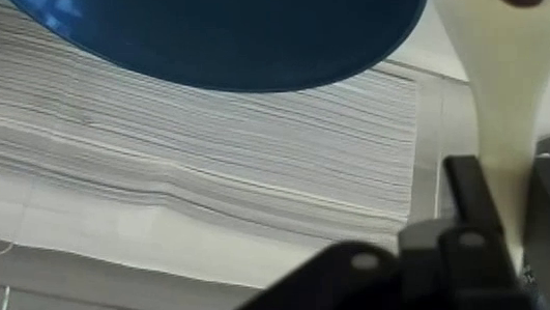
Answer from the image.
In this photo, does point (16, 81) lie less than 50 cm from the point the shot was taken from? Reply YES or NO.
YES
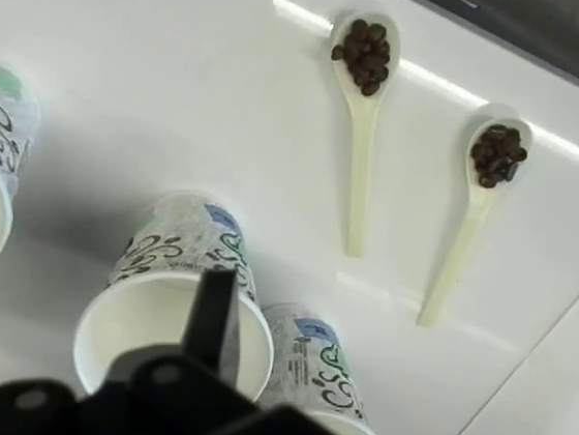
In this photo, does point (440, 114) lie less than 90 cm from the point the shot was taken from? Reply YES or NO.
YES
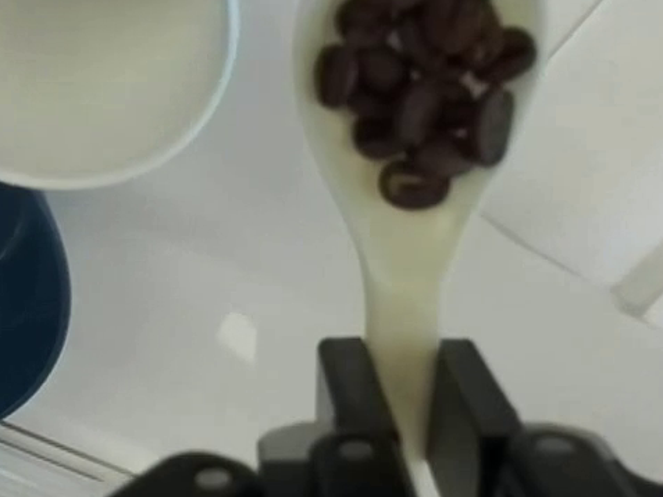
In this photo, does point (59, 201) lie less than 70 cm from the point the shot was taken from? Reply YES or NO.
YES
